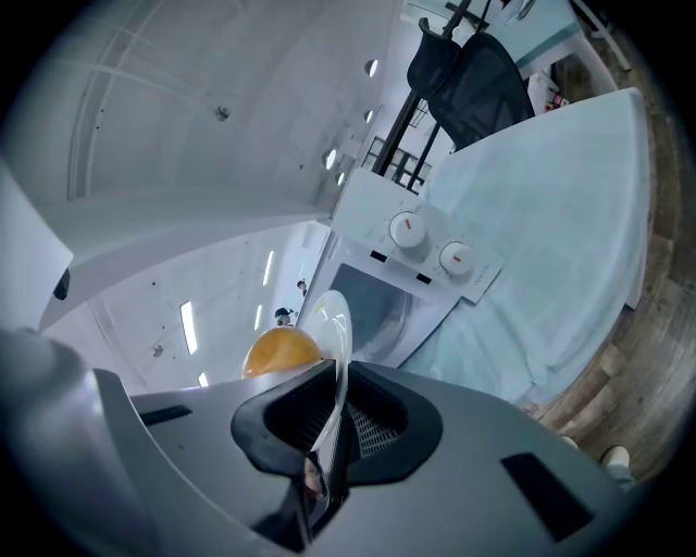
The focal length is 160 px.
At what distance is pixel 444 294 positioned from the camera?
0.23 meters

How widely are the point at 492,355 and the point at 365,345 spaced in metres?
0.25

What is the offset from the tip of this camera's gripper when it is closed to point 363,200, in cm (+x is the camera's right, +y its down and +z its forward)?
(2.4, -13.3, 4.7)

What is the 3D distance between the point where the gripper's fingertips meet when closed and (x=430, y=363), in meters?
0.22

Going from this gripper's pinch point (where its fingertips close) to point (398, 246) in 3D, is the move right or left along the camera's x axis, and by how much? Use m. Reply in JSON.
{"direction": "right", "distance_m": 0.066}

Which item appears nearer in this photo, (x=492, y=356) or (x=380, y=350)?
(x=492, y=356)

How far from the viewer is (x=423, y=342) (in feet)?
0.92

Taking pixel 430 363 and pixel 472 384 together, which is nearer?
pixel 472 384

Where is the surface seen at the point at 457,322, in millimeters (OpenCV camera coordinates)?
(176, 66, 229)

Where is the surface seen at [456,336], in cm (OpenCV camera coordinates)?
(16.9, 8.6, 22.0)

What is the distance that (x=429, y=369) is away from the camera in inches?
9.46

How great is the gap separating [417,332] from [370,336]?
112mm

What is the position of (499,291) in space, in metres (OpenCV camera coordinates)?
(0.209, 0.013, 0.177)

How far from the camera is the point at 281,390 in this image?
6.6cm

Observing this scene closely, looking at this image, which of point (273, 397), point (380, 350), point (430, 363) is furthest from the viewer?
point (380, 350)

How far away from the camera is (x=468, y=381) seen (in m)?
0.17

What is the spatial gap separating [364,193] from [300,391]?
0.17 metres

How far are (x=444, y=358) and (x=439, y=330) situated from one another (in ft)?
0.17

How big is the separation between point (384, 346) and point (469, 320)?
0.549 feet

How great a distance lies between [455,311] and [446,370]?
0.10m

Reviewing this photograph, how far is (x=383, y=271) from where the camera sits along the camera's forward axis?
22.2cm

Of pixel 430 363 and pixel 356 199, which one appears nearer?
pixel 356 199

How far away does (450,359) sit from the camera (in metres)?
0.21

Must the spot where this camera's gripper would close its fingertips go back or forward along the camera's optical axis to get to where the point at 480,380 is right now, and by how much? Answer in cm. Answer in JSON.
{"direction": "forward", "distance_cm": 4.7}

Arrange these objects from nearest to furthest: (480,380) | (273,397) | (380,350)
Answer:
1. (273,397)
2. (480,380)
3. (380,350)

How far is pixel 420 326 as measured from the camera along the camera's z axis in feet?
0.86

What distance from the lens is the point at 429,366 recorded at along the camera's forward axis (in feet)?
0.80
